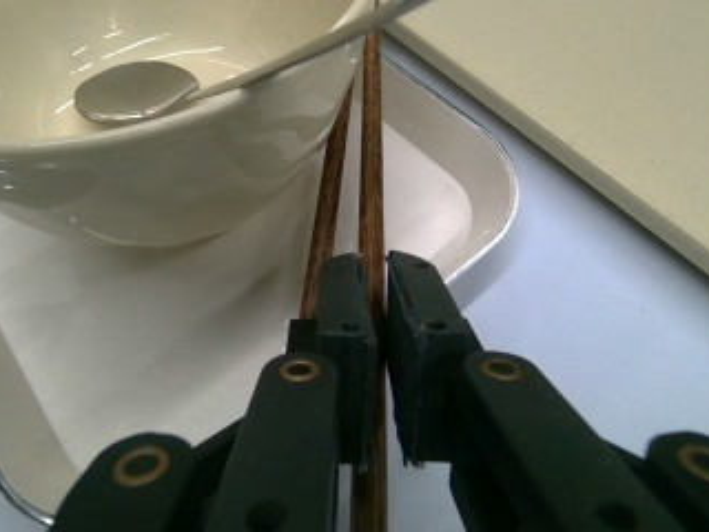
Which object has the greater depth, the cream bowl at <76, 142> or the surface at <610, 298>? Answer: the surface at <610, 298>
Which object has the greater depth, the surface at <391, 174> or the square white plate at <129, 333>? Answer: the surface at <391, 174>
Which object has the greater depth, the surface at <63, 167> or the surface at <282, 313>? Answer: the surface at <282, 313>
How far is the metal spoon at <136, 89> from me, looking through this camera? Answer: 14.6 centimeters
What depth would a depth sensor at the camera report for the surface at <645, 295>? Answer: 14.3 centimeters
